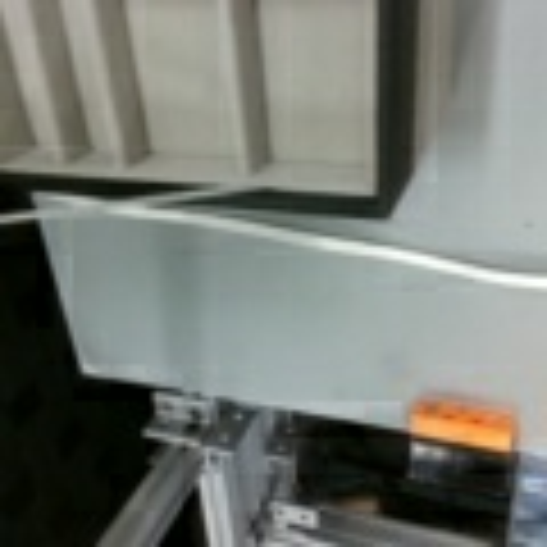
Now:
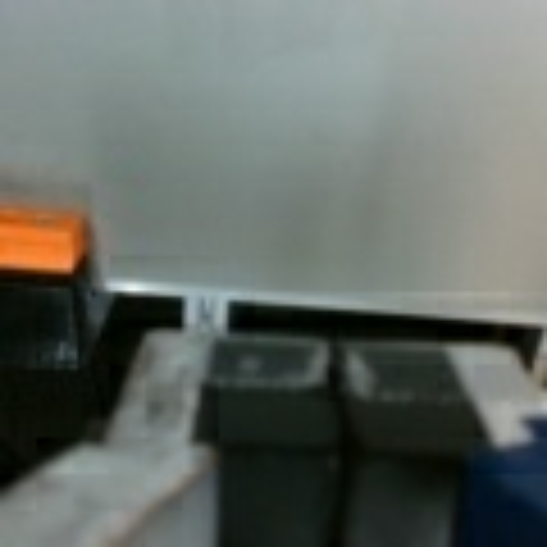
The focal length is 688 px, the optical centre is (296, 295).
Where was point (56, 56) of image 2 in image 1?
[513, 350]
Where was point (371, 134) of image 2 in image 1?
out of view
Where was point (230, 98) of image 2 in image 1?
out of view
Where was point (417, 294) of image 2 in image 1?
out of view
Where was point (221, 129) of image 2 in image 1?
out of view
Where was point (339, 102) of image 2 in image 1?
out of view
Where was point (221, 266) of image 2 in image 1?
out of view
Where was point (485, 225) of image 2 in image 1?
out of view
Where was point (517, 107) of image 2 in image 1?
out of view
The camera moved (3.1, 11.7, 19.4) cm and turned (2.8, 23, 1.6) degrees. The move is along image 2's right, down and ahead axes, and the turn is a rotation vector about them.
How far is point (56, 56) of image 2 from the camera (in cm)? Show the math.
In image 1: (513, 350)
Lens distortion: too large to triangulate
Depth by eye ≈ 20.1 cm
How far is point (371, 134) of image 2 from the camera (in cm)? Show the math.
In image 1: out of view, so can't triangulate
Depth by eye ≈ 21.1 cm
